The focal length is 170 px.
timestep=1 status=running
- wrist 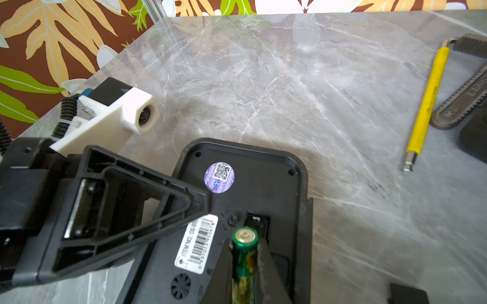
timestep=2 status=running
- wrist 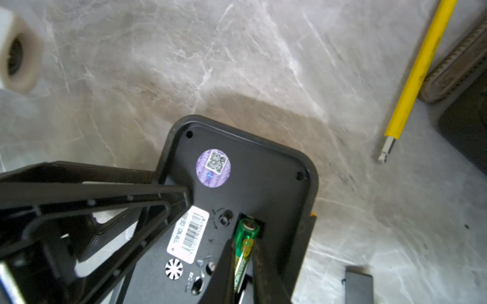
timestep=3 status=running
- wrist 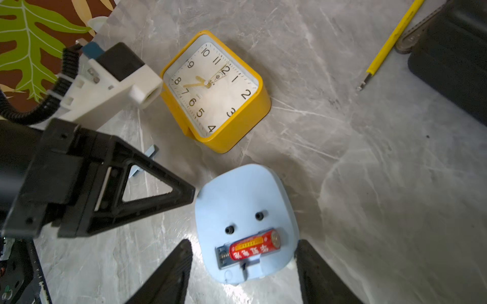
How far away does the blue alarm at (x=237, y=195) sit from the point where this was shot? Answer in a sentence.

It's roughly 16cm from the lens.

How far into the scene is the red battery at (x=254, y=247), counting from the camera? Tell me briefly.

13cm.

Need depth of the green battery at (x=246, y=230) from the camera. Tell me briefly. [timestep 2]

10cm from the camera.

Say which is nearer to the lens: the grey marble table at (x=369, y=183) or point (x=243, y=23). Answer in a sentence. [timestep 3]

It looks like the grey marble table at (x=369, y=183) is nearer.

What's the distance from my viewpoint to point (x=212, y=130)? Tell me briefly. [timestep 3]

20cm or so.

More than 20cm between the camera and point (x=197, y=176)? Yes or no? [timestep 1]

no

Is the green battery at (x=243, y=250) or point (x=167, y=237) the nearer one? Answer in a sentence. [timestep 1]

That's the green battery at (x=243, y=250).

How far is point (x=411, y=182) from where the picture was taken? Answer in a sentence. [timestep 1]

Its depth is about 14cm.

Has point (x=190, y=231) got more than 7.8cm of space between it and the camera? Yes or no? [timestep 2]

yes

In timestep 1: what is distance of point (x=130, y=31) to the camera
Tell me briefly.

Approximately 52cm.

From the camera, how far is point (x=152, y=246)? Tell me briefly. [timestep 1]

12cm from the camera.

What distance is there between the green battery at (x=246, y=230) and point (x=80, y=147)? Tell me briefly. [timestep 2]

About 18cm apart.

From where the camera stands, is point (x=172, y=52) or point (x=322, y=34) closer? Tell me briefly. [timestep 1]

Point (x=322, y=34).

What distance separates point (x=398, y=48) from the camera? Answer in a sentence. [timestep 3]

That's 18cm.

